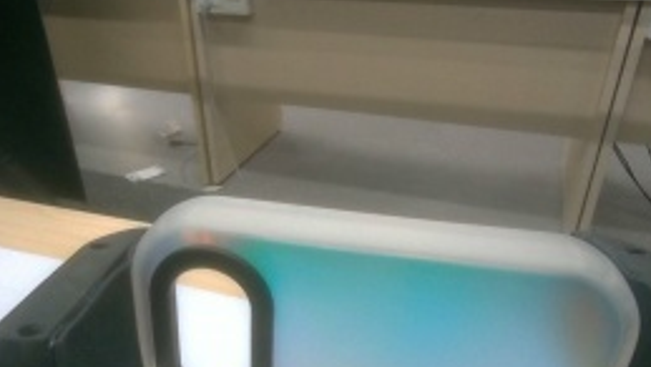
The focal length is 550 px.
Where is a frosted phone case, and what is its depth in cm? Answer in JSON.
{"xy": [446, 330], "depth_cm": 7.7}
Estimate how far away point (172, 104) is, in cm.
264.6
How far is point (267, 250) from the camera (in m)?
0.075
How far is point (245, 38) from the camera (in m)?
1.622
